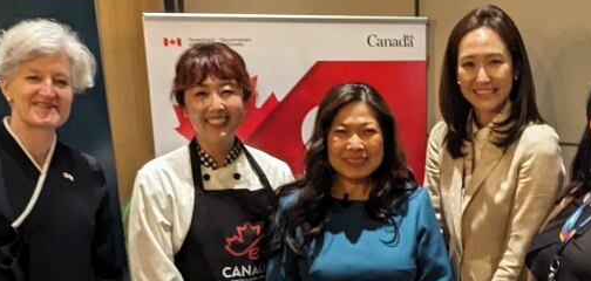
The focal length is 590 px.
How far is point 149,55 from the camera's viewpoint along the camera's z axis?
265cm

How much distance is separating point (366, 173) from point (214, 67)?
575 millimetres

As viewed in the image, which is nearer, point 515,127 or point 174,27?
point 515,127

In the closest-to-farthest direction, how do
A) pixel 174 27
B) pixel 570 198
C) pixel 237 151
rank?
pixel 570 198 < pixel 237 151 < pixel 174 27

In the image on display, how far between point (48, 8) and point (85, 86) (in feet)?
1.07

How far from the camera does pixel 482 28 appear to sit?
5.89 ft

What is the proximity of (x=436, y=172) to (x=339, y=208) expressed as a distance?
1.48 feet

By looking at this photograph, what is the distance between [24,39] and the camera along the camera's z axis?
187 centimetres

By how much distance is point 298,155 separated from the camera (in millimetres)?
2858

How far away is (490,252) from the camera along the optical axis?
181 cm

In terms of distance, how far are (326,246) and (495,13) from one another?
89 centimetres

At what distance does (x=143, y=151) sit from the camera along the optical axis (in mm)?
3165

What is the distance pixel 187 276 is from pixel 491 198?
3.21ft

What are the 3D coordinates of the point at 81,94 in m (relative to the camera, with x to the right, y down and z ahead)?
(-0.74, -0.16, 2.16)

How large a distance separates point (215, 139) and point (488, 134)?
864 mm

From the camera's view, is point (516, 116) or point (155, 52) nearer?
point (516, 116)

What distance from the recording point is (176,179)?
1878 millimetres

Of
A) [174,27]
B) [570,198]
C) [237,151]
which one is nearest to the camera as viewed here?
[570,198]

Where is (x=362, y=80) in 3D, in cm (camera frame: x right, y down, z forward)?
(33, -29, 287)

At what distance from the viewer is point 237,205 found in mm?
1885

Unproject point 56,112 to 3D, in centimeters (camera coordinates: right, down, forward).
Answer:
(-71, -8, 186)

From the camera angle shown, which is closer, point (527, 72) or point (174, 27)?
point (527, 72)

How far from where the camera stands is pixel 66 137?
216cm
